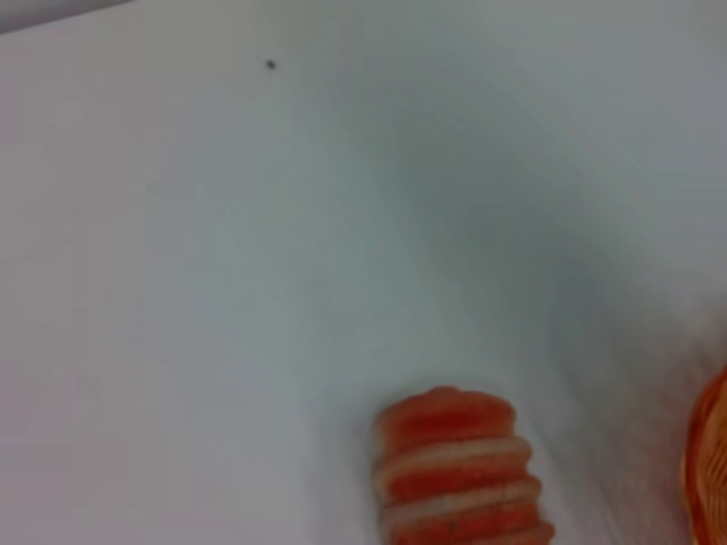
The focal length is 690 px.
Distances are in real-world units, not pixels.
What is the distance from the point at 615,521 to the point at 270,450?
14.4cm

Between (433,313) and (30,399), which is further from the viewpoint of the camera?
(433,313)

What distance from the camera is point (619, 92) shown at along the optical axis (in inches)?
14.99

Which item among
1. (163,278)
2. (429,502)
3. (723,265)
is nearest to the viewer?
(429,502)

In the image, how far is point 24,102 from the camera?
0.300 m

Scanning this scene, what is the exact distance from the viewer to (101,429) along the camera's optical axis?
25.7 cm

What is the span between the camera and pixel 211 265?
29.1 cm

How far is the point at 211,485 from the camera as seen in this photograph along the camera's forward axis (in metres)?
0.259

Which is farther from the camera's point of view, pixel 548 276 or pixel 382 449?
pixel 548 276

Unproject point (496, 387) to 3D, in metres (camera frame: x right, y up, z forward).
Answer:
(0.061, -0.048, 0.299)

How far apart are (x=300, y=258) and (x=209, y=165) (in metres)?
0.059

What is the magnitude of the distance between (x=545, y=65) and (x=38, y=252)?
0.888ft

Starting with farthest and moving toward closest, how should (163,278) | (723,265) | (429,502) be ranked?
1. (723,265)
2. (163,278)
3. (429,502)

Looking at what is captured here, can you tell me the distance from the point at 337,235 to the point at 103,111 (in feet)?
0.382

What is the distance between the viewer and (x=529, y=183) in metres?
0.345

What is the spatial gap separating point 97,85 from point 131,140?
3.1 cm

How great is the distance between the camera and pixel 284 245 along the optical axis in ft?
0.994

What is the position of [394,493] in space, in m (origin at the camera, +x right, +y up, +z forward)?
(0.013, -0.075, 0.240)

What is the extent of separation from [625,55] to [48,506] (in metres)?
0.362

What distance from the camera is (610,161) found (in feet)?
1.182

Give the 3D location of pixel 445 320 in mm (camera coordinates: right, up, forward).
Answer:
(40, -20, 306)

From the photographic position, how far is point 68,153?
29.6 cm

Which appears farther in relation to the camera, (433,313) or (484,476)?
(433,313)
